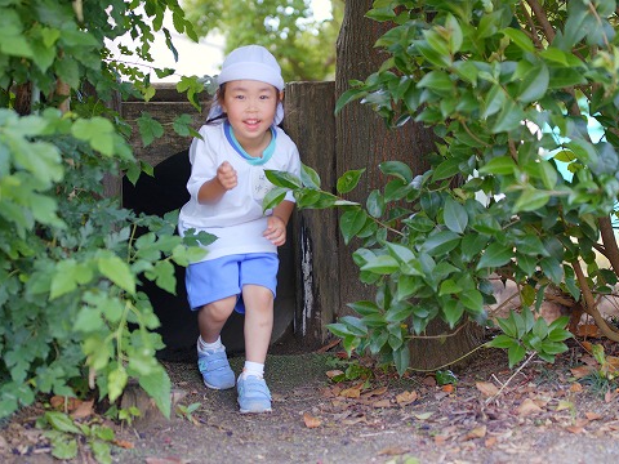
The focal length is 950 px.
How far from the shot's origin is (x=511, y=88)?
2.88m

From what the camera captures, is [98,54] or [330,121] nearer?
[98,54]

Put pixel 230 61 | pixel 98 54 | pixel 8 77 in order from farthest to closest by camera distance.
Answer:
pixel 230 61 → pixel 98 54 → pixel 8 77

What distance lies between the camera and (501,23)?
306 cm

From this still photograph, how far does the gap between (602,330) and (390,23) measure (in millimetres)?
1618

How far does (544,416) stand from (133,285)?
5.39 feet

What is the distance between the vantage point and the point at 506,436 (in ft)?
10.8

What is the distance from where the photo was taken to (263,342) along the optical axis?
4.11m

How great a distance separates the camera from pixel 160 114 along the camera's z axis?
4910mm

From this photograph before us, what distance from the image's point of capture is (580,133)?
3.19 m

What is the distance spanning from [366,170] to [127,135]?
3.69 feet

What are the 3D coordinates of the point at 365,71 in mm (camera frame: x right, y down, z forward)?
(257, -736, 4369)

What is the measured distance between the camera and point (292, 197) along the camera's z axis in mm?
4230

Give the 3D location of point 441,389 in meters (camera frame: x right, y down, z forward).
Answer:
(0.54, 0.64, 3.88)

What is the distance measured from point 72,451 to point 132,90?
59.2 inches

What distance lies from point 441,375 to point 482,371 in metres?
0.18

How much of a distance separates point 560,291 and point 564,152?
107cm

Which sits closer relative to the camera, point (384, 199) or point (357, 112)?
point (384, 199)

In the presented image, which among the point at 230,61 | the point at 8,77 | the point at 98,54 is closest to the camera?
the point at 8,77

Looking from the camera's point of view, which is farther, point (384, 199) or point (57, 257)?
point (384, 199)

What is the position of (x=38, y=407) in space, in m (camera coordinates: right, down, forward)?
(-0.92, 0.59, 3.21)

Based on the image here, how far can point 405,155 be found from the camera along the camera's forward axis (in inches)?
167

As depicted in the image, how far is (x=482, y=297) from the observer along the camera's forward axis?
3505 mm
